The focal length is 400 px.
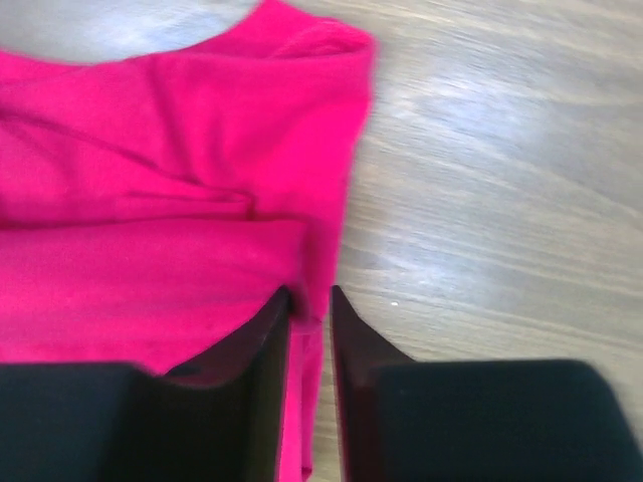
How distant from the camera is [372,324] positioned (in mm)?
201

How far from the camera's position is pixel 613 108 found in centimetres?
15.9

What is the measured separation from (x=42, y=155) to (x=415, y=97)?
15.9cm

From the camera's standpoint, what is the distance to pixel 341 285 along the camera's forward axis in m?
0.194

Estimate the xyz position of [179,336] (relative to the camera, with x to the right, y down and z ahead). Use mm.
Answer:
(-70, 45, 191)

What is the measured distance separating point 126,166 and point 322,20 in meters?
0.100

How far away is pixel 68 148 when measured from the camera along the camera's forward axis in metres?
0.167

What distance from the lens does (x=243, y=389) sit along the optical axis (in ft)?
0.204

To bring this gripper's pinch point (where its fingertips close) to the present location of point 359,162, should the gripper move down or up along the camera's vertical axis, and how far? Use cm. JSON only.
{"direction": "up", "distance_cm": 5.4}

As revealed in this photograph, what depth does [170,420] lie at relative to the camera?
42 millimetres

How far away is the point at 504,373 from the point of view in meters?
0.033

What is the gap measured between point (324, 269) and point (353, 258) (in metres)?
0.016

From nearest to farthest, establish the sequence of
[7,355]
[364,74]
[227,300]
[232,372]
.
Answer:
[232,372], [364,74], [227,300], [7,355]

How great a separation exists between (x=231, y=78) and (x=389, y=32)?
0.063 metres

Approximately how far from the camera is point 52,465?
29 millimetres

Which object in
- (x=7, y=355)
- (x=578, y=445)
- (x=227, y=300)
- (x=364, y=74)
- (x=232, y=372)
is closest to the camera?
(x=578, y=445)

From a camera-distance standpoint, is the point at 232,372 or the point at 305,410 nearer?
the point at 232,372

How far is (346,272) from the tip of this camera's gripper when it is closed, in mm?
45

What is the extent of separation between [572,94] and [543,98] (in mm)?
11

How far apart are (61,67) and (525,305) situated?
0.762 ft

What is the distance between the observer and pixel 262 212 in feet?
0.576

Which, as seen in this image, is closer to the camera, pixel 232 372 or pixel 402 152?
pixel 232 372

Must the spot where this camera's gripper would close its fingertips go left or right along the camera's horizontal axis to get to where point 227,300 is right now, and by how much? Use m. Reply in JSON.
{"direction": "left", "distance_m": 0.039}

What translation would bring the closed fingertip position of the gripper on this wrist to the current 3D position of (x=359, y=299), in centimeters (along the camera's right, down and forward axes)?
(2.3, 0.8, 4.7)

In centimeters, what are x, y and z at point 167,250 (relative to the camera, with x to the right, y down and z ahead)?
(-6.9, 0.3, 17.5)

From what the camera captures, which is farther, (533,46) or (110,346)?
(110,346)

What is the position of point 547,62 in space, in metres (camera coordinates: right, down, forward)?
(0.088, -0.071, 0.154)
